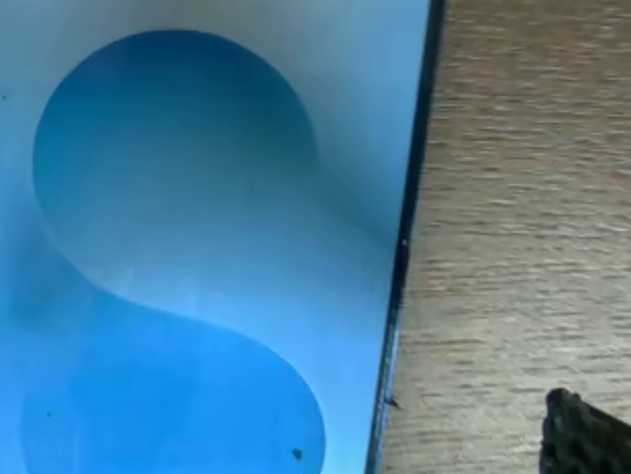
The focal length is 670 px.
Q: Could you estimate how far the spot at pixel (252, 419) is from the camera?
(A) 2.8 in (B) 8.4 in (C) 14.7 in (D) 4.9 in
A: D
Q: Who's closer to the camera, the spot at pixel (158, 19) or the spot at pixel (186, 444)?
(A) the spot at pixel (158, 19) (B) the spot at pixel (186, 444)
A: A
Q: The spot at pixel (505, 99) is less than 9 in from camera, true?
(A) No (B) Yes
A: B
